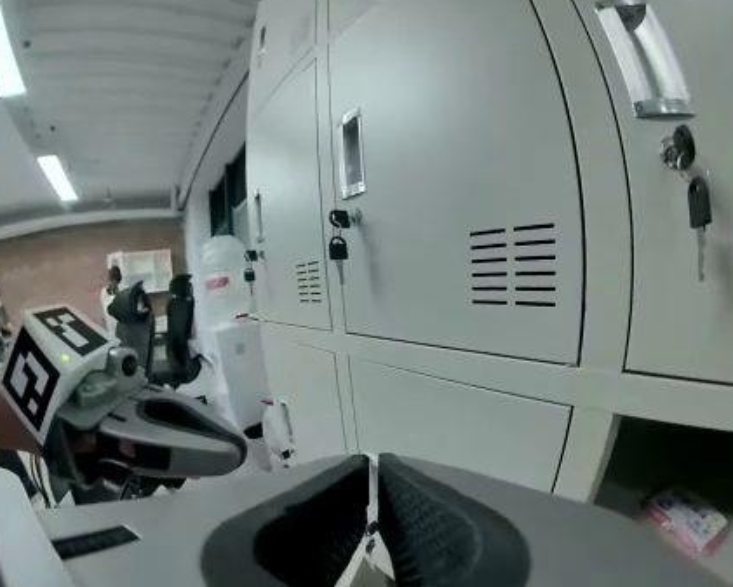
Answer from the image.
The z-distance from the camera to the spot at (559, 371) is 167 millimeters.
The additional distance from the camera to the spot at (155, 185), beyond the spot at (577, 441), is 3572 millimeters.
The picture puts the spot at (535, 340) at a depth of 181 millimeters.
